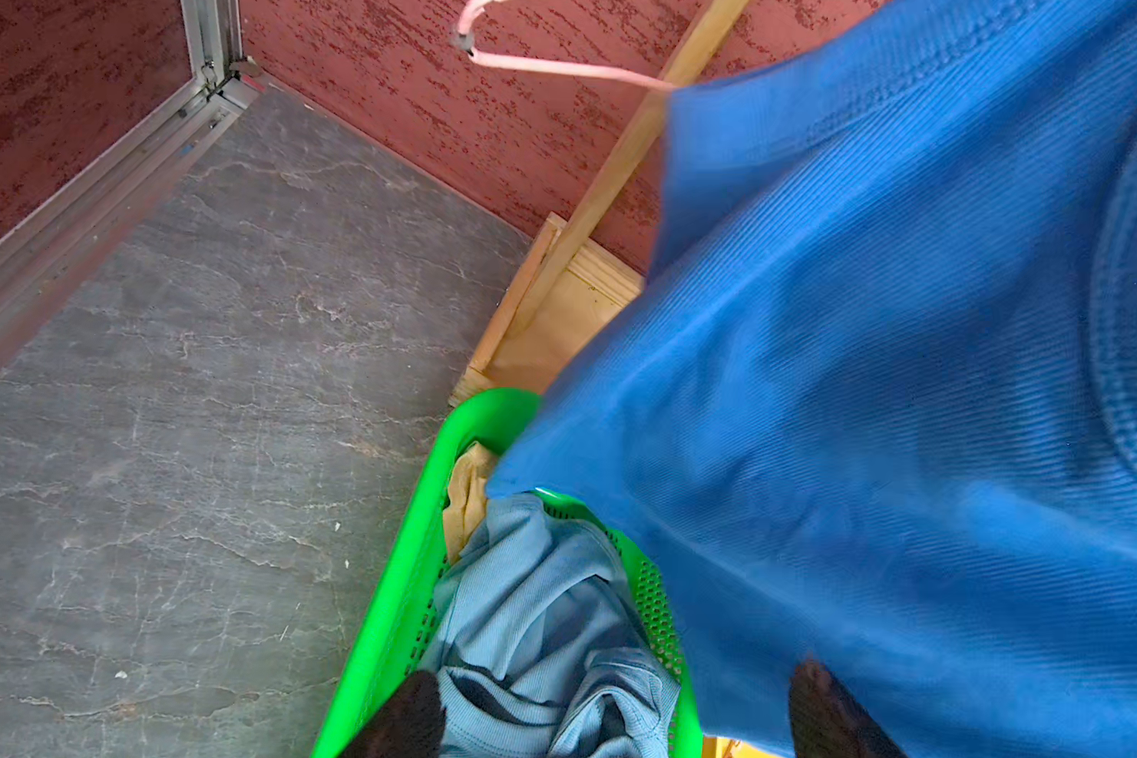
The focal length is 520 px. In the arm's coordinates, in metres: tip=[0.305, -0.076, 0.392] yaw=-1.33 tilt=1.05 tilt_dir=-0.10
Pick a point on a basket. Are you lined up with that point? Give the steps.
Basket: at (492, 418)
Going straight down, the gripper lands at: (361, 689)
Error right in the image ≈ 0.052 m
Error up in the image ≈ 0.187 m
Image right, in the arm's axes = (cos(yaw), sin(yaw)) = (cos(-1.33), sin(-1.33)) = (0.238, -0.971)
Image up, in the arm's axes = (-sin(yaw), cos(yaw)) = (0.971, 0.238)
Move = error right × image right + error up × image up = 0.052 × (0.238, -0.971) + 0.187 × (0.971, 0.238) = (0.194, -0.006) m
Goal = tip + move = (0.305, -0.076) + (0.194, -0.006) = (0.499, -0.082) m
Length of the move = √(0.194² + (-0.006)²) = 0.194 m
Lined up (within 0.02 m)? 0.194 ≥ 0.02, so no
